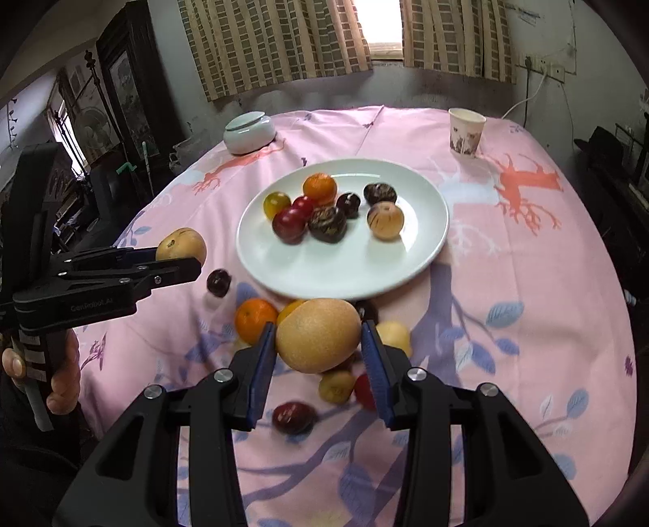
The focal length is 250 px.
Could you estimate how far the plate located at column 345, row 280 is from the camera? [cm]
The camera is 25.2 cm from the plate located at column 345, row 280.
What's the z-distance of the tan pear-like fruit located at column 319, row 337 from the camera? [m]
0.102 m or so.
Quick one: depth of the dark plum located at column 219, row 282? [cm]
Maybe 27.1 cm.
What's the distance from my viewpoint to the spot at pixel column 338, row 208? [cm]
28.9 cm from the camera.
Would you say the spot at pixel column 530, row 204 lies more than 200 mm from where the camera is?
Yes
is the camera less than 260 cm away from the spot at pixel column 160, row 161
Yes
